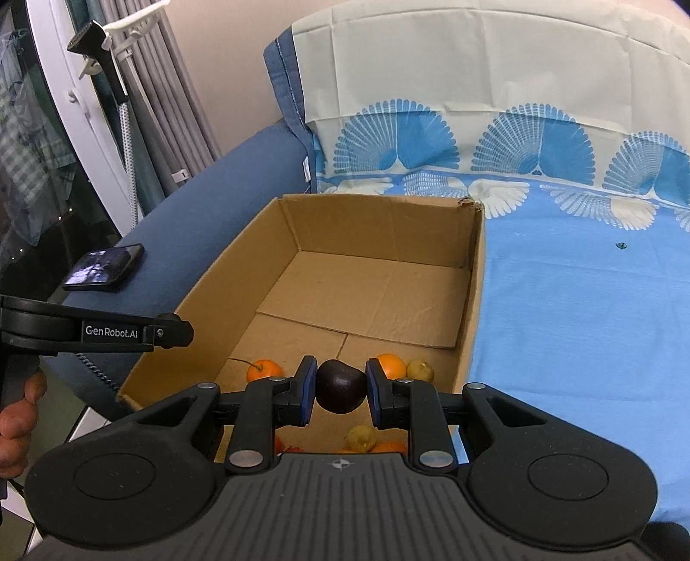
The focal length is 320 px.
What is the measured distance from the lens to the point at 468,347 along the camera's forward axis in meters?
0.213

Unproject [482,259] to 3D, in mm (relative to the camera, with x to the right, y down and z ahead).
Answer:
(128, -27, 275)

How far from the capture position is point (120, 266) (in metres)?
0.335

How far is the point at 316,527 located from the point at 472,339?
0.202 metres

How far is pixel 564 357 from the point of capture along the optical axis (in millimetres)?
303

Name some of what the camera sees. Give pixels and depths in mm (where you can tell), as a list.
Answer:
- yellow fruit (360, 438): 256 mm
- stem (258, 367): 322 mm
- small yellow-green fruit (421, 370): 295 mm
- open cardboard box (472, 294)
- orange (391, 365)
- patterned blue sheet (582, 324): 322 mm

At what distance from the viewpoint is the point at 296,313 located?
414 mm

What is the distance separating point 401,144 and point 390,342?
44.2 centimetres

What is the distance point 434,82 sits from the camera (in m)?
0.512

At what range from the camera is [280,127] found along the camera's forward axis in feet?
2.243

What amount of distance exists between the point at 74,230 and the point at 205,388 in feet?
5.495

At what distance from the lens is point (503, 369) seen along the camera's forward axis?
320mm

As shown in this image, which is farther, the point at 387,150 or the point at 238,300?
the point at 387,150

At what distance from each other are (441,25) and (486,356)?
0.586m

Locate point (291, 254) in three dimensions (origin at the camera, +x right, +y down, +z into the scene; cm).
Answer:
(-7.7, -5.3, 49.1)

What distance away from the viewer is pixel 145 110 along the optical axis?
0.628 m

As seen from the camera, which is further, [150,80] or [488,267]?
[150,80]

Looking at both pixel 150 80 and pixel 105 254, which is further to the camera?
pixel 150 80
